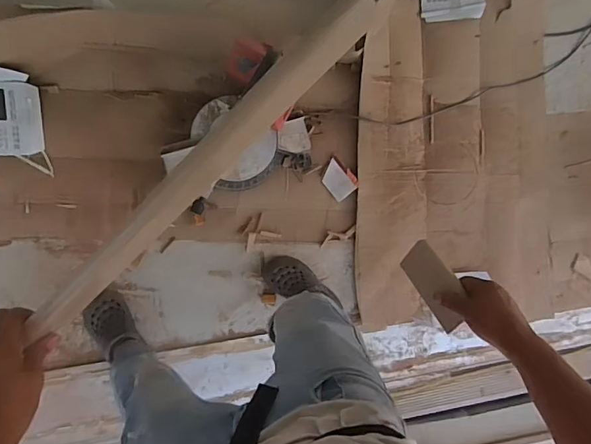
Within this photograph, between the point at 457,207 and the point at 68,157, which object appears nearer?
the point at 68,157

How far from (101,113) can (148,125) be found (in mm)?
133

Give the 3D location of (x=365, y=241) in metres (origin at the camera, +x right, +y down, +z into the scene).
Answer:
(0.218, 0.058, 1.406)

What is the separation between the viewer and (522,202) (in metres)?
1.464

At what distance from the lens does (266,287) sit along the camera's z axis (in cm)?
139.0

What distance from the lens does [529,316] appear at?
148.2 centimetres

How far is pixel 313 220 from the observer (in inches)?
54.83

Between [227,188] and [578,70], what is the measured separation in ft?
3.929

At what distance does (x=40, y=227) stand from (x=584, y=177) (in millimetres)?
1708

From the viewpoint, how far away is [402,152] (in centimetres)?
140.2

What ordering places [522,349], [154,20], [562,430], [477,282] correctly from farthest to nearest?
[154,20], [477,282], [522,349], [562,430]

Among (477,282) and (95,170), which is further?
(95,170)

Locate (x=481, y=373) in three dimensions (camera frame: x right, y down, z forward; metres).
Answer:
(0.591, 0.480, 1.449)

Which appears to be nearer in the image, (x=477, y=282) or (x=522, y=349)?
(x=522, y=349)

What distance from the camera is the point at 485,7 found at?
1.360m

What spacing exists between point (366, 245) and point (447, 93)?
54.8cm

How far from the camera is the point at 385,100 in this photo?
136.5cm

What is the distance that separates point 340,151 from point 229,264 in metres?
0.485

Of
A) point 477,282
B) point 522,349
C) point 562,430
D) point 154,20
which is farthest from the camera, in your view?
point 154,20

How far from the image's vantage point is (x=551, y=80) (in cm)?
143.2

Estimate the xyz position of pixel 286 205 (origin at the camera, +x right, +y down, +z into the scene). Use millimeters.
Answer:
(-28, -53, 1370)

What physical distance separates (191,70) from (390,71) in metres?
0.596

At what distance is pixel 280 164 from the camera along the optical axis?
1338 millimetres
